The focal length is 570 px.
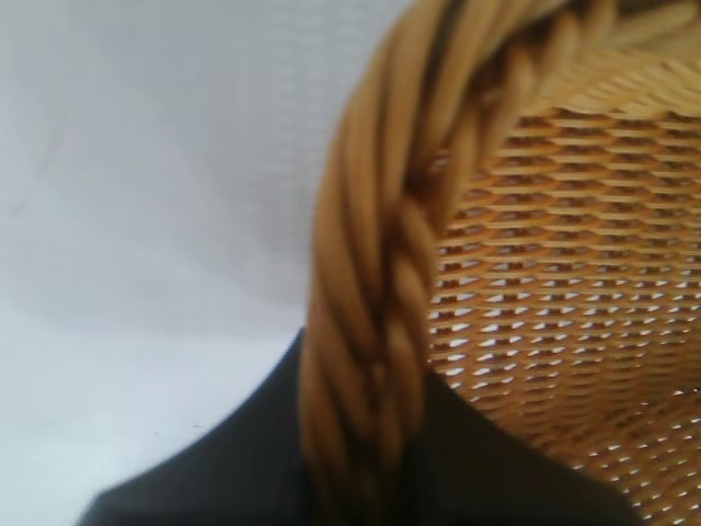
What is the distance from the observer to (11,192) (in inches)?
7.26

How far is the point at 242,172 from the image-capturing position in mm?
208

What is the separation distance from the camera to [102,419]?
220 mm

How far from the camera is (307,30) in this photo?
19.9 cm

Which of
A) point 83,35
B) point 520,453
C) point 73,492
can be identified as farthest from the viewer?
point 73,492

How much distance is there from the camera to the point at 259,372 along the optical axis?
0.24 metres

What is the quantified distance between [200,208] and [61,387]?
84 mm

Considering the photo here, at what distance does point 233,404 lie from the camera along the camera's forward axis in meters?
0.24

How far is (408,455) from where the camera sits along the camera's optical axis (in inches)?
2.92

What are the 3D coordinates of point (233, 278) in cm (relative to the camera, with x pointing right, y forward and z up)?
(-4.8, 22.0, -1.2)

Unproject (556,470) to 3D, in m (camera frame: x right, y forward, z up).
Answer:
(0.023, 0.065, -0.025)

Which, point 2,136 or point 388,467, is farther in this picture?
point 2,136

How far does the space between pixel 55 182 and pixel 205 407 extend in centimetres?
10.5

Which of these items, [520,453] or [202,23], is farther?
[202,23]

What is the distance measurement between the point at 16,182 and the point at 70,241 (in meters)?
0.03

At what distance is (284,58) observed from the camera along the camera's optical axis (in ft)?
0.66

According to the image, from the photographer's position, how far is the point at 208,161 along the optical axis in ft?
0.66

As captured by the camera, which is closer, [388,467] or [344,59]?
[388,467]

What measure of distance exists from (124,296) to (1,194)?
52 millimetres

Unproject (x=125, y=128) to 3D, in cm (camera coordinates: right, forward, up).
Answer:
(-7.7, 18.9, 4.0)

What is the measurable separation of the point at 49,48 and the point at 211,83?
0.05 m

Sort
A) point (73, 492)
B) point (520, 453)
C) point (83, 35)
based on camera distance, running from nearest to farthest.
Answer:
1. point (520, 453)
2. point (83, 35)
3. point (73, 492)

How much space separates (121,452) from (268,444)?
184 millimetres
